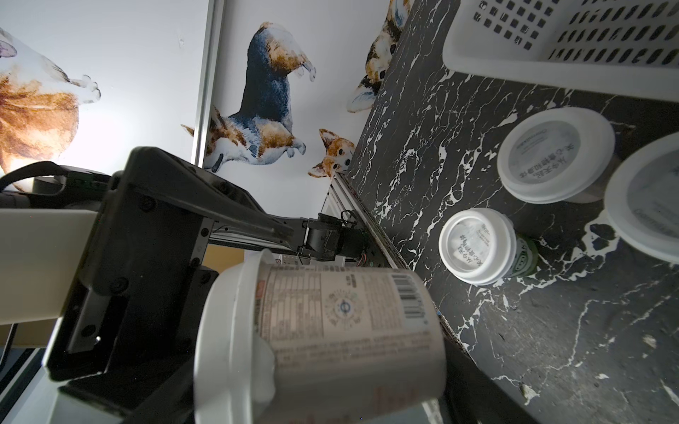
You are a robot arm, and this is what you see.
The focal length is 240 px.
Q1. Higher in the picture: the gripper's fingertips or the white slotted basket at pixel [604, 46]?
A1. The white slotted basket at pixel [604, 46].

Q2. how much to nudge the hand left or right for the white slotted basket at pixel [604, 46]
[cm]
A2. Right by 26.0 cm.

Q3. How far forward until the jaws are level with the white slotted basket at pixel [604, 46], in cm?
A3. 20.8 cm.

